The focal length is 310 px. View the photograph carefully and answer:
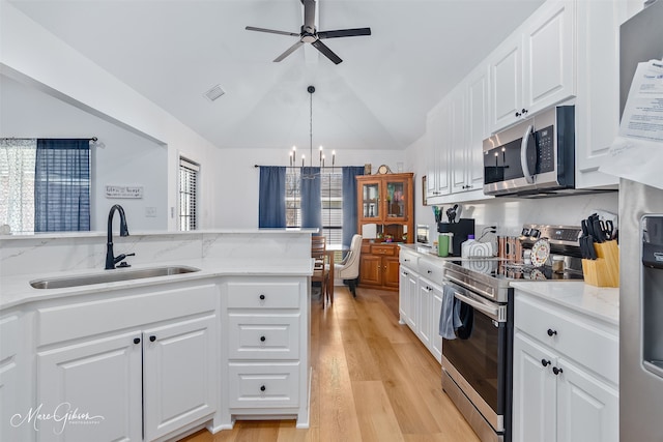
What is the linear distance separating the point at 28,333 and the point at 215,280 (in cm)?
78

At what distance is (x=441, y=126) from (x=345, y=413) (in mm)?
2777

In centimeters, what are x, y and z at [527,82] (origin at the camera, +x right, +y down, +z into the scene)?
(121, -85, 192)

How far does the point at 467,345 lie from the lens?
6.25 ft

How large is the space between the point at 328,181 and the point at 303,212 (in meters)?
0.75

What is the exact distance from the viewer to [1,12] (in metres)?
1.82

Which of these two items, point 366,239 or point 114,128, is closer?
point 114,128

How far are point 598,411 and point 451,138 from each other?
247cm

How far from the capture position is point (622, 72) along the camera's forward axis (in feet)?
2.84

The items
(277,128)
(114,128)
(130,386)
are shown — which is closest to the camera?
(130,386)

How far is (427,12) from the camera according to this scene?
97.5 inches

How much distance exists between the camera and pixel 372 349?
292cm

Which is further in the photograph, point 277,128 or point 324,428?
point 277,128

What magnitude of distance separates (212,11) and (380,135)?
10.5ft

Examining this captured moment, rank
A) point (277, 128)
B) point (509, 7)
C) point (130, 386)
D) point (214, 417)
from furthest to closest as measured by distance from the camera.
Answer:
point (277, 128) > point (509, 7) > point (214, 417) > point (130, 386)

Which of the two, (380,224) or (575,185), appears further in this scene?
(380,224)

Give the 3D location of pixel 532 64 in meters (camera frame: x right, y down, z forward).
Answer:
(1.21, -0.94, 1.89)

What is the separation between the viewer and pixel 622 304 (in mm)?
845

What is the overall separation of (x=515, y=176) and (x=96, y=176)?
15.0ft

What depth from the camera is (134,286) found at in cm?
152

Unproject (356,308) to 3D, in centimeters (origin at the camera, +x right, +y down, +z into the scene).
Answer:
(34, 117, 417)

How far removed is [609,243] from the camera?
1374mm

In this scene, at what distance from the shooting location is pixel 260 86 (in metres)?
3.87
